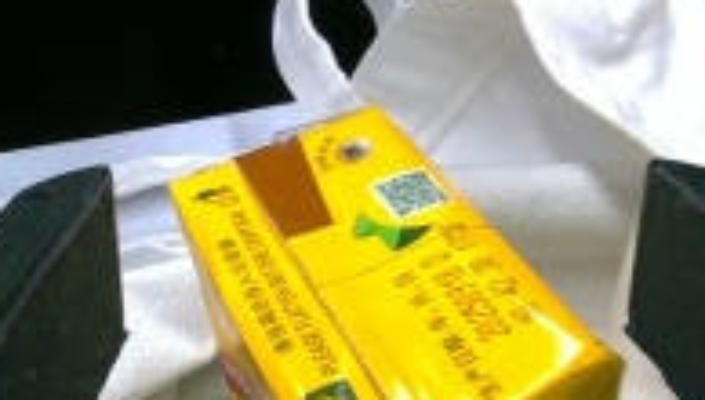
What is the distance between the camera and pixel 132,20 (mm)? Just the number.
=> 1025
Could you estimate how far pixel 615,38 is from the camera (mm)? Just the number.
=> 158
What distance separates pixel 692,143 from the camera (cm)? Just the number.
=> 15.5
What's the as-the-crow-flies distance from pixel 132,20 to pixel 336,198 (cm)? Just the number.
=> 98.0
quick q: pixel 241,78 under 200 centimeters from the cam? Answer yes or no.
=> Yes.
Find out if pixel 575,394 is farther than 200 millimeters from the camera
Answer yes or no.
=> No.
